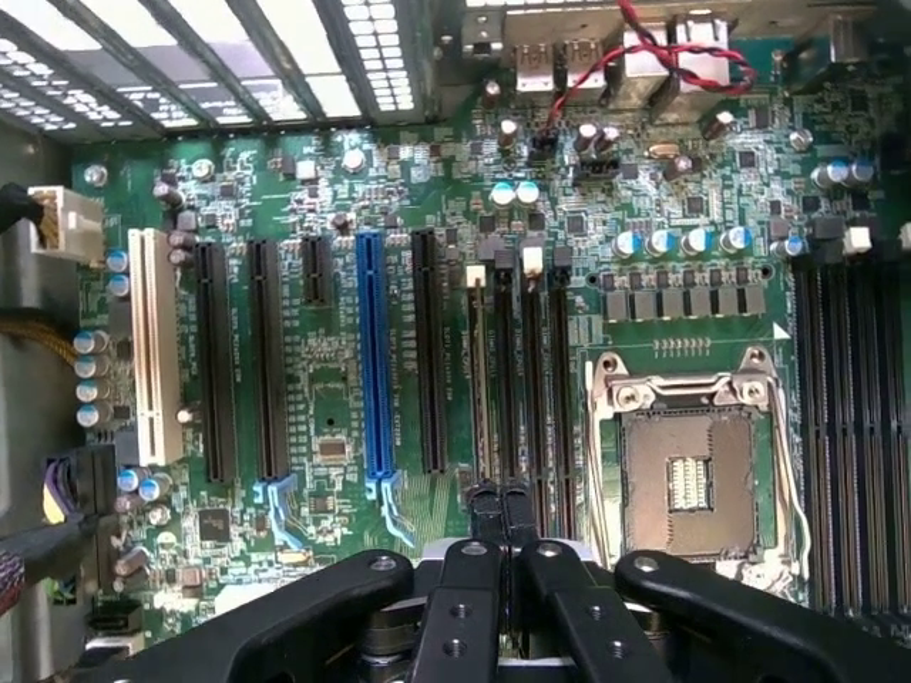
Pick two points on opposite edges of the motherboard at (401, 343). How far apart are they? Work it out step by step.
Real span ≈ 27.0 cm
Edge pixels: (77, 362), (796, 320)
Apparent span = √((796 − 77)² + (362 − 320)²) = 720 px
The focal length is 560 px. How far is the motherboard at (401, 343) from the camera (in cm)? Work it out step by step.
Distance from the camera = focal length × real span ÷ apparent span = 560 × 27.0 ÷ 720 = 21.0 cm
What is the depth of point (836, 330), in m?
0.205
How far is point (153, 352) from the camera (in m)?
0.199
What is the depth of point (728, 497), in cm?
21.0
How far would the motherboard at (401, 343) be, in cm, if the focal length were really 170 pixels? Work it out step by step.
Distance from the camera = focal length × real span ÷ apparent span = 170 × 27.0 ÷ 720 = 6.4 cm
